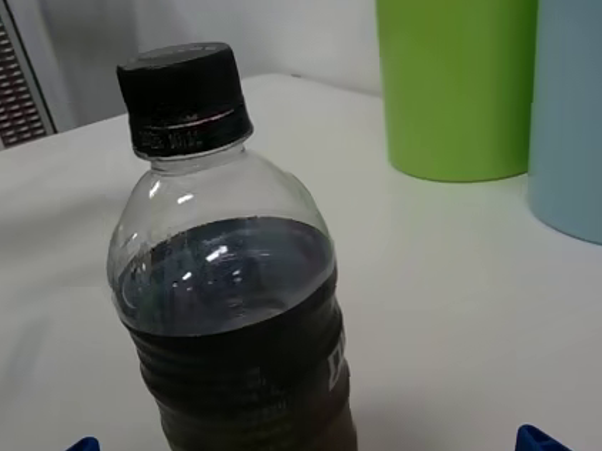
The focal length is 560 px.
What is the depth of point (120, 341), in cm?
35.7
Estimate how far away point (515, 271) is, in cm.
36.1
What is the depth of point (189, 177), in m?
0.144
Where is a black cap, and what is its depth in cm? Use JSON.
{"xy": [184, 96], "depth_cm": 13.3}
